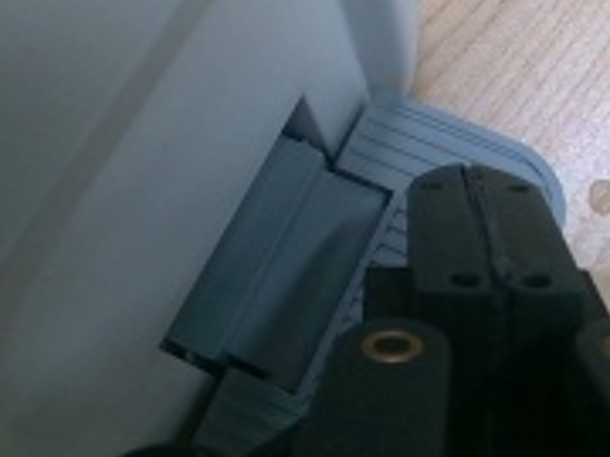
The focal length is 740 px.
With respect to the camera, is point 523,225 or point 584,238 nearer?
point 523,225

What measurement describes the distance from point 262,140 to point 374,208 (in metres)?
0.024

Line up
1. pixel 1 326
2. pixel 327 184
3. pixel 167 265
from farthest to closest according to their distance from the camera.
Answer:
pixel 327 184 → pixel 167 265 → pixel 1 326

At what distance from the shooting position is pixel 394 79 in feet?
0.413

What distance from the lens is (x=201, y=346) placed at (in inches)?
4.00

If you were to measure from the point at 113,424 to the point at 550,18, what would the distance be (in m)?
0.105

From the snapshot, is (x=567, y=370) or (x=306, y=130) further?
(x=306, y=130)

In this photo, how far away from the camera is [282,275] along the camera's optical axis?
0.108 m

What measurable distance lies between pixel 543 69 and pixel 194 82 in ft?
0.257

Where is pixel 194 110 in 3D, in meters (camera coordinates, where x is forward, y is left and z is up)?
(0.082, 0.012, 0.013)

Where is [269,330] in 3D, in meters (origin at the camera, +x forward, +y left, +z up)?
(0.106, 0.005, -0.014)

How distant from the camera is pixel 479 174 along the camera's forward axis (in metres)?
0.096

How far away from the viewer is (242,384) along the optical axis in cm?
9.9

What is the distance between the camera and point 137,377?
0.313 ft

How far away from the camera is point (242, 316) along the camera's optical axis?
0.343ft

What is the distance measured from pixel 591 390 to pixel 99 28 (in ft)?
0.166

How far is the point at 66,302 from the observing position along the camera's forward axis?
7.3cm

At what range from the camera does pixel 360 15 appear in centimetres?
10.8

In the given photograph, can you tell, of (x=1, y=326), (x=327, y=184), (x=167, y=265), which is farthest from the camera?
(x=327, y=184)

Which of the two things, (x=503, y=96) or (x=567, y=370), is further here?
(x=503, y=96)

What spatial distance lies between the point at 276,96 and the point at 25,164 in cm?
5.2

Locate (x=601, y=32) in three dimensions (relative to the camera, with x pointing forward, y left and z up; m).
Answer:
(0.132, -0.056, 0.037)
